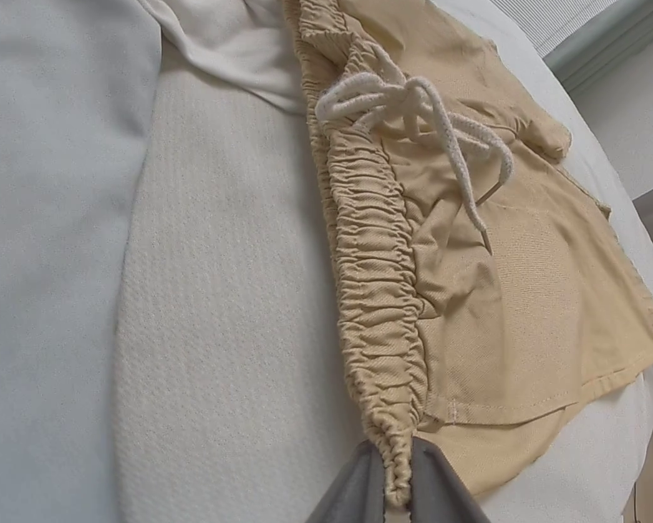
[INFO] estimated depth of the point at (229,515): 7.2 cm
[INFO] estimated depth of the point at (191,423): 8.0 cm
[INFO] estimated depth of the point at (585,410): 16.2 cm
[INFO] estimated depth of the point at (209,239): 10.8 cm
